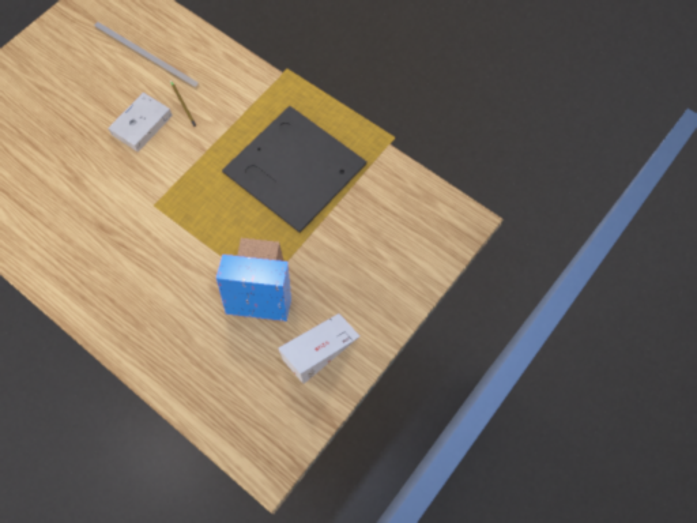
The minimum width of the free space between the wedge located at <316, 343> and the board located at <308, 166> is 16.9 cm.
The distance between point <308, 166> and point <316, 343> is 35.5 cm.
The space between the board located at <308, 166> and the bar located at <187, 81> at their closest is 17.3 cm.
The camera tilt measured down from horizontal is 67°.
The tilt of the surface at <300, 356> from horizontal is 31°.
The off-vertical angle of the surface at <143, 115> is 88°.
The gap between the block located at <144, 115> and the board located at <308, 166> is 16.1 cm.
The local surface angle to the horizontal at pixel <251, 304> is 78°.
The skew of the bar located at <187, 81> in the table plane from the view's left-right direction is 35°.
